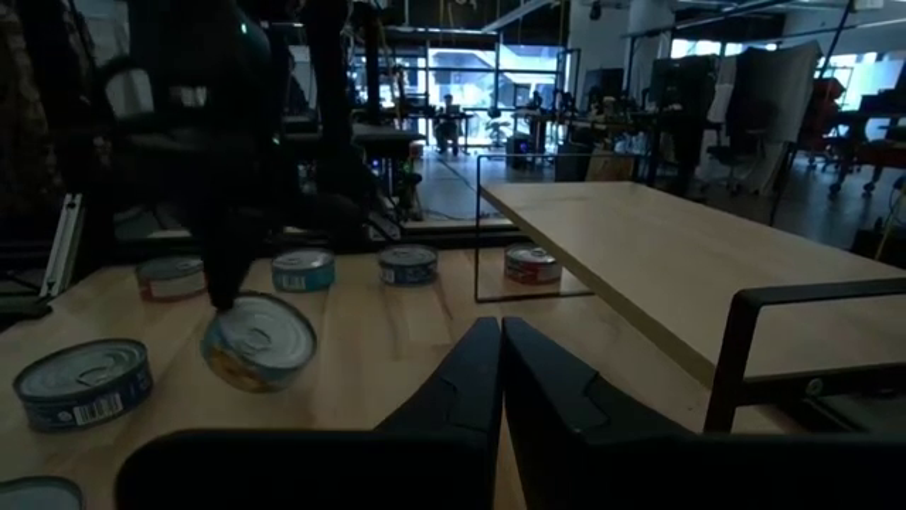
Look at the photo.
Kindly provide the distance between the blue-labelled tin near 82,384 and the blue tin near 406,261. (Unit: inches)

14.1

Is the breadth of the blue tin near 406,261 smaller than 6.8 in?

Yes.

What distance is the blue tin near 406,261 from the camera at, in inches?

24.2

